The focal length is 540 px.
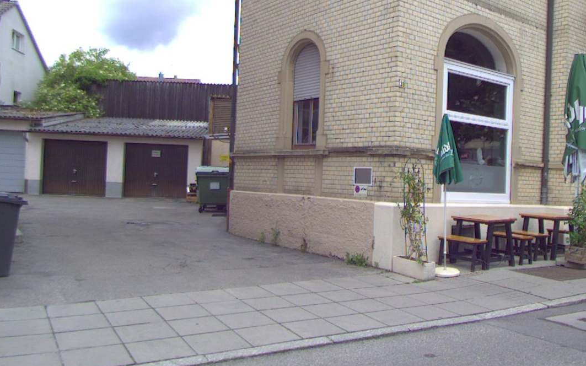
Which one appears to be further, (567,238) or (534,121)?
(534,121)

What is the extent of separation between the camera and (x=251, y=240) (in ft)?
36.0

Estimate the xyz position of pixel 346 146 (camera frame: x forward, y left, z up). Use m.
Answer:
(9.20, -0.92, 0.60)

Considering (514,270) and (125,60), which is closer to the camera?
(514,270)

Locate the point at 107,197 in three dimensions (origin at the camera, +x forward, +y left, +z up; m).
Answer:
(20.08, 6.76, -0.50)

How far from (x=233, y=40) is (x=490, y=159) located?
6.31 metres

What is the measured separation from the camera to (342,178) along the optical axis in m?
9.40

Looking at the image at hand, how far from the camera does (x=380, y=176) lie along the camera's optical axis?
28.5ft

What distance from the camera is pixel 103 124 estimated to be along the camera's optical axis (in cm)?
2296

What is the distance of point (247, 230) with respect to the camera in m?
11.7

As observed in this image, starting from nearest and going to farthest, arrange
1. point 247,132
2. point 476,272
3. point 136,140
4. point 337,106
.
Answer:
point 476,272 < point 337,106 < point 247,132 < point 136,140

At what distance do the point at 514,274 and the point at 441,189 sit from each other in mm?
1557

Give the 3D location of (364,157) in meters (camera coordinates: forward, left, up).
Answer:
(8.98, -1.19, 0.41)

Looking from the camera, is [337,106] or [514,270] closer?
[514,270]

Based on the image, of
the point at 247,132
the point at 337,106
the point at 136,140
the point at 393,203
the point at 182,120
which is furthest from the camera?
the point at 182,120

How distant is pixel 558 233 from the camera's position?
10749 mm

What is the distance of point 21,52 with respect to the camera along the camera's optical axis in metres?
29.3

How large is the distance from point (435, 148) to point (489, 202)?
2.75 m

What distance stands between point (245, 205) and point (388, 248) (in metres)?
4.15

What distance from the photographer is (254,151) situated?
11.6 meters

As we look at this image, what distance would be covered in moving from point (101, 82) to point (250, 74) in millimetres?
19260

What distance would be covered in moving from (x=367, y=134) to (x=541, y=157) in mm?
4420

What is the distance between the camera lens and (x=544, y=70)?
11031mm
